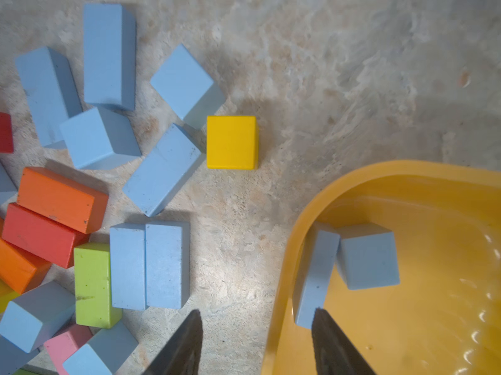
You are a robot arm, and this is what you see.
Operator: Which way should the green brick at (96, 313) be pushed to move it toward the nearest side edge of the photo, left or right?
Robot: left
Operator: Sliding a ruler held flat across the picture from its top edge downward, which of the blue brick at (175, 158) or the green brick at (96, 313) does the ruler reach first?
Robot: the blue brick
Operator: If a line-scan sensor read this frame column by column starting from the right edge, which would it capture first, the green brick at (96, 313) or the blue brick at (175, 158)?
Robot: the blue brick
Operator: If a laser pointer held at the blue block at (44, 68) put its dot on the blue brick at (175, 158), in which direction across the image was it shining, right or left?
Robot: right
